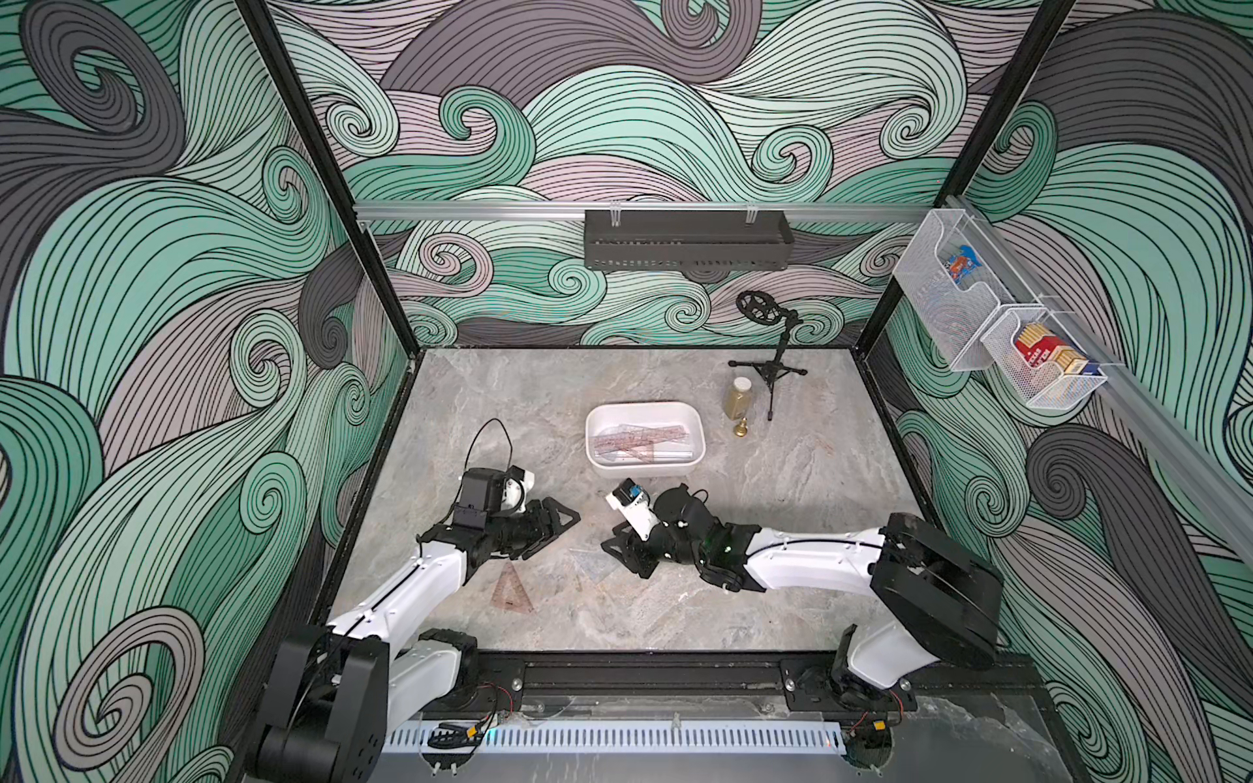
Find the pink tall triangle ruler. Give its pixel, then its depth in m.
(643, 453), 1.026 m
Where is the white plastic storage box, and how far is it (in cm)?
(637, 439), 103.9 cm
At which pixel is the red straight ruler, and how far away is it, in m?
(626, 436), 1.046 m
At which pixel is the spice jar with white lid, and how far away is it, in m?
(738, 396), 1.032 m
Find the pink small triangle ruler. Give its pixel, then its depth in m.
(510, 594), 0.843 m
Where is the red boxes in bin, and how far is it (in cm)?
(1040, 349), 67.1 cm
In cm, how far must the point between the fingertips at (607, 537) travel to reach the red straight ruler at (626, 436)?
27.1
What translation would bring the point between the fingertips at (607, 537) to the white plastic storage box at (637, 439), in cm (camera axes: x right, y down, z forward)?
6.2, -14.7, 21.4
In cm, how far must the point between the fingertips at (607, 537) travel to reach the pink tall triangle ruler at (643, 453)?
24.6
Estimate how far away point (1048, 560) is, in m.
0.75
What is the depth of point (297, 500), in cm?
83.4
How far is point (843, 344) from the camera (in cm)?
126.8
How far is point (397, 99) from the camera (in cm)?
83.0
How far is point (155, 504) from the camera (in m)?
0.58
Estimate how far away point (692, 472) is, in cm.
98.4
